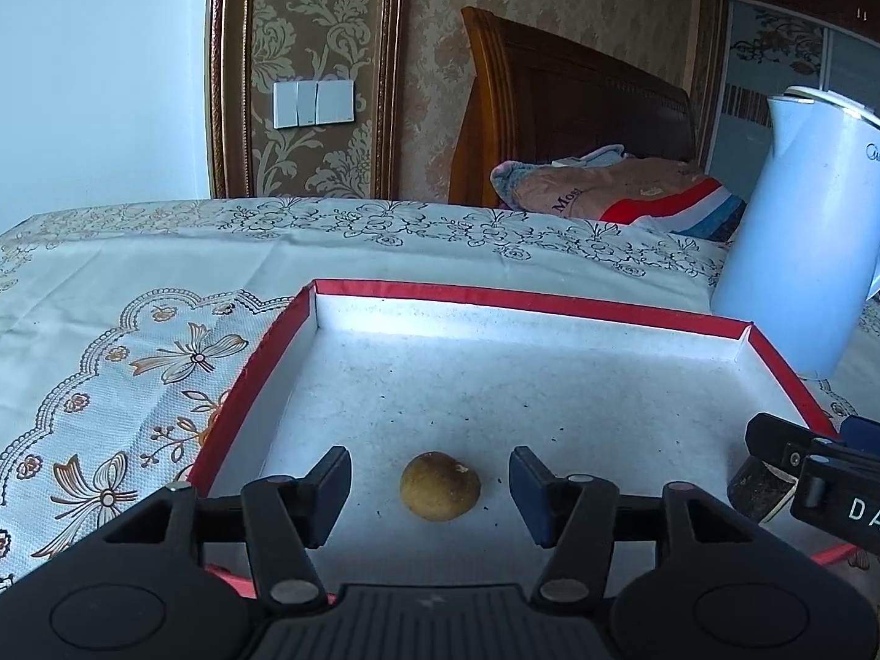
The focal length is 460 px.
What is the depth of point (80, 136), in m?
0.569
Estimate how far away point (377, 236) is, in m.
0.435
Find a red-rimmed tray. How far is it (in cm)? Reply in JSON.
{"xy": [526, 300], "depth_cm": 28.1}
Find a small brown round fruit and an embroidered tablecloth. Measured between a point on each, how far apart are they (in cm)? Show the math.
Small brown round fruit: at (440, 485), depth ~ 17.1 cm
Embroidered tablecloth: at (98, 336), depth ~ 26.5 cm
Offset across the image ~ 24.6 cm
Depth offset = 26.5 - 17.1 = 9.4 cm
Straight-line distance = sqrt(offset across the image**2 + depth offset**2) = sqrt(24.6**2 + 9.4**2) = 26.3 cm
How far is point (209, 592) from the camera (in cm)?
5.5
